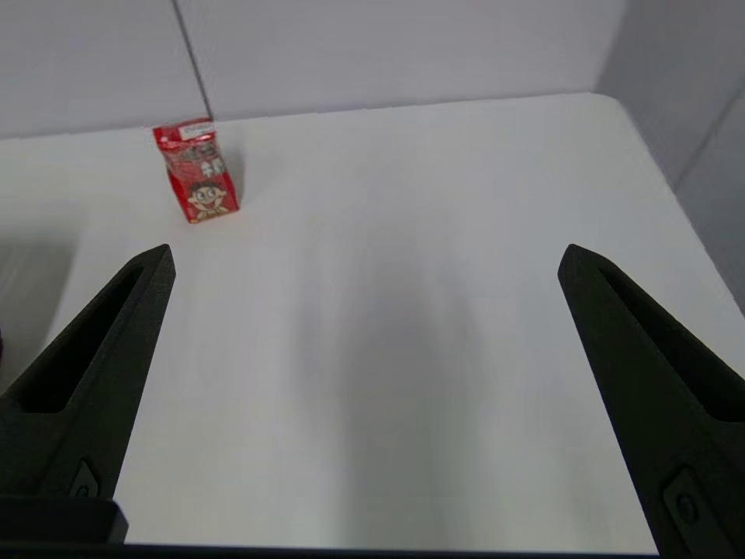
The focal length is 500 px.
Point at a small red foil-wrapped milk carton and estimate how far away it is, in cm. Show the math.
Position in the image: (188, 138)
Edge pixels: (168, 178), (222, 161)
Size in the image = sqrt((222 - 168)^2 + (178 - 161)^2) = 57 px
Real size: about 4.5 cm
Depth = focal length * real size / size in the image = 500 * 4.5 / 57 = 39.5 cm
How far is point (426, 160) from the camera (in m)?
0.464
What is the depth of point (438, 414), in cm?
31.5
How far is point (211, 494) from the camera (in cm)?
29.7
